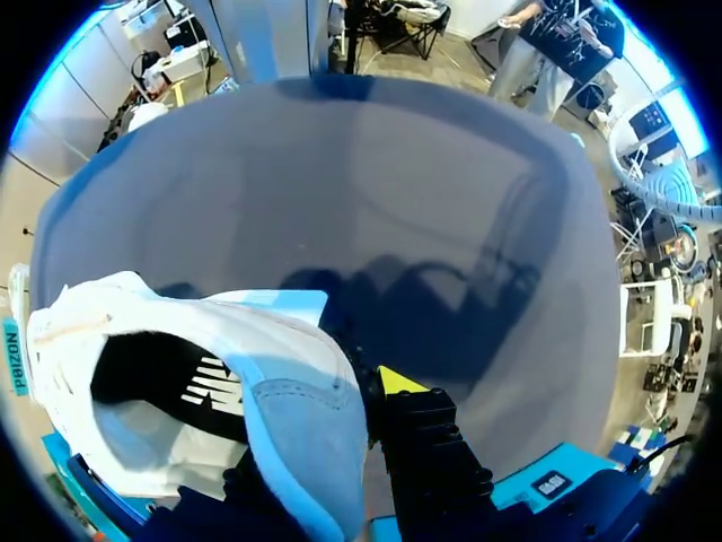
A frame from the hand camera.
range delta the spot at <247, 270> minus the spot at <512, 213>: -4.0 centimeters
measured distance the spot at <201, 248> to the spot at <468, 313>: 30.1 centimeters
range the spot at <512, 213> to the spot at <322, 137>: 26.2 centimeters
